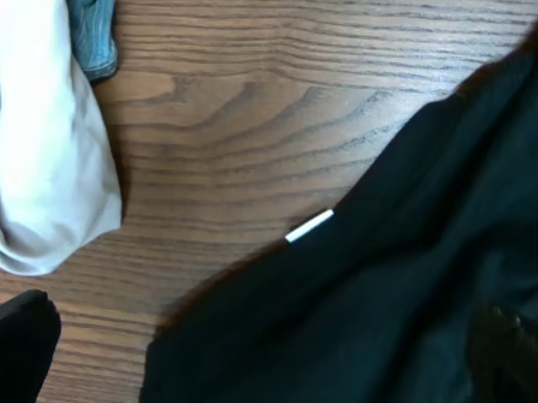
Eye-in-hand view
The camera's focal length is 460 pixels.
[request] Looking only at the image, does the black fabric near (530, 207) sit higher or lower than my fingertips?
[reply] higher
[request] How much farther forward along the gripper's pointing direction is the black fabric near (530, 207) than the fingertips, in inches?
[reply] 3.8
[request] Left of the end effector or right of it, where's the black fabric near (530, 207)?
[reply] right
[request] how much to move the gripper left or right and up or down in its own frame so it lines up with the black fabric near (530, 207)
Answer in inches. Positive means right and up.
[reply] [4.6, -1.4]
